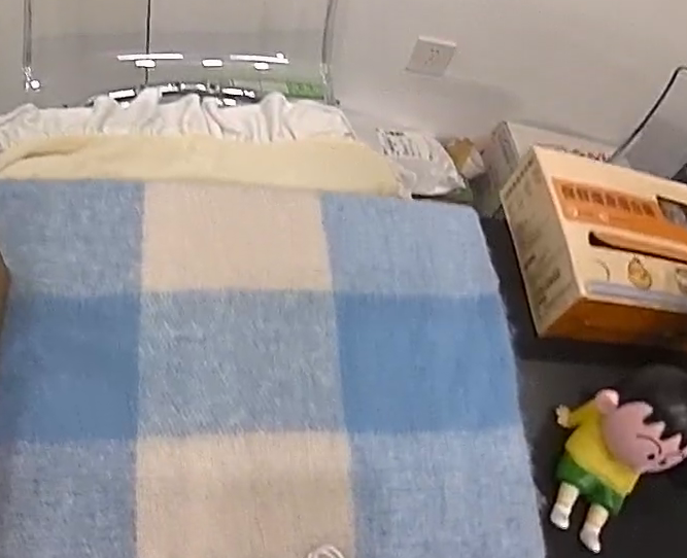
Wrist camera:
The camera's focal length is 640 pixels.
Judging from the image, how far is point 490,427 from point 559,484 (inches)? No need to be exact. 3in
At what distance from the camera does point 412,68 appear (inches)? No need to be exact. 51in
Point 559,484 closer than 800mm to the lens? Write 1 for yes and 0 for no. 1
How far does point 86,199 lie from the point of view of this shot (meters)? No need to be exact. 0.43m
